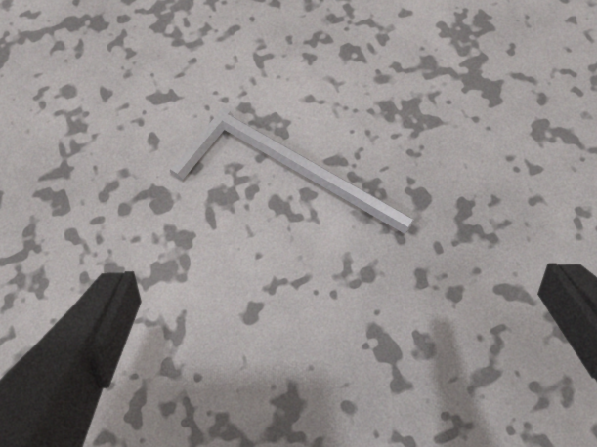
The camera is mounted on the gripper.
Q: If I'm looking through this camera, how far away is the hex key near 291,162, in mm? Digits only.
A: 173
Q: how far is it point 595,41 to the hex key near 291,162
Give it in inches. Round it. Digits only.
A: 5
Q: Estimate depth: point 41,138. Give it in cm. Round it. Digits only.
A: 19
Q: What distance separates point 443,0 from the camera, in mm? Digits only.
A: 204
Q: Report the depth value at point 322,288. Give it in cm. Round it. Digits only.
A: 16
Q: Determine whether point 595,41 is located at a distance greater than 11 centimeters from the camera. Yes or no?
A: Yes.
